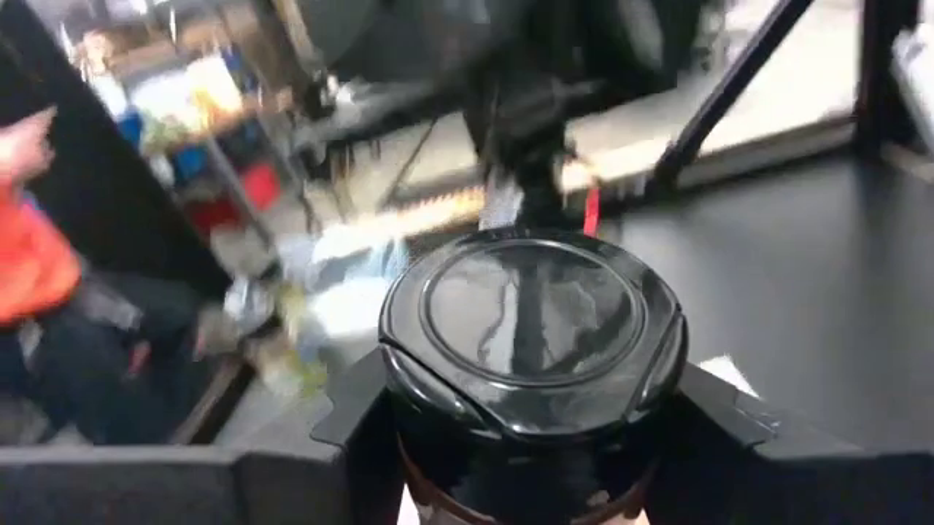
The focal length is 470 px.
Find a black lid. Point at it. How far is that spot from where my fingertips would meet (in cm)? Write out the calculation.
Where the fingertips would meet: at (515, 349), depth ≈ 11.0 cm
Black lid: at (530, 325), depth ≈ 7.3 cm
Ahead = object depth − fingertip depth = 7.3 − 11.0 = -3.7 cm
Right of the fingertips ≈ -0.1 cm
Down from the fingertips ≈ -1.0 cm
Straight-line distance = √(ahead² + right² + down²) = √((-3.7)² + (-0.1)² + (-1.0)²) = 3.8 cm
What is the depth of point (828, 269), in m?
0.375
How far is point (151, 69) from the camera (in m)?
2.964
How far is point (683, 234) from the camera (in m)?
0.482
